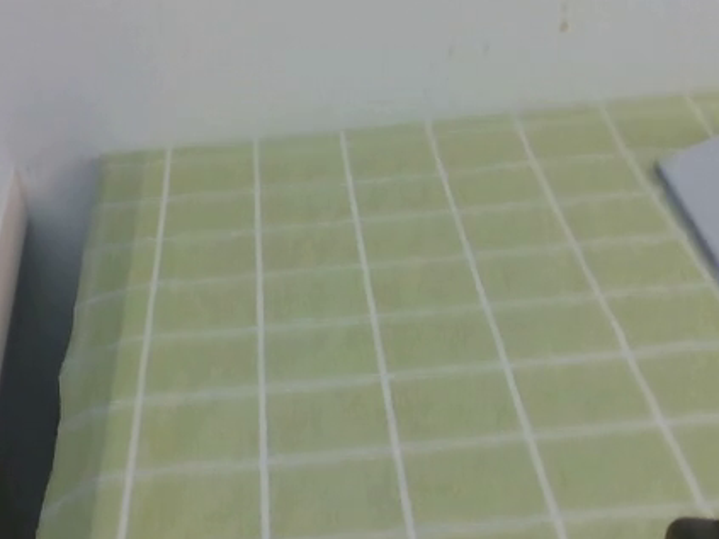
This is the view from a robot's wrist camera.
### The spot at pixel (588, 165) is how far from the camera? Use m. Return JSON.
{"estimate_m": 0.574}

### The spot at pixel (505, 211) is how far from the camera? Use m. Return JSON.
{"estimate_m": 0.540}

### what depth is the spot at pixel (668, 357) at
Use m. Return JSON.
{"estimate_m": 0.436}

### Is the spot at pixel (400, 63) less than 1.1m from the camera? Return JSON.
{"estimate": true}

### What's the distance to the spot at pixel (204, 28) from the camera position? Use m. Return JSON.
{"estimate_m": 0.582}

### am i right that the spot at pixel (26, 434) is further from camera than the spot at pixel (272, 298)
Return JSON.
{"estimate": true}

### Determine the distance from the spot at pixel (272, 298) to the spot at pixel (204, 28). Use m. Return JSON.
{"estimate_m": 0.182}

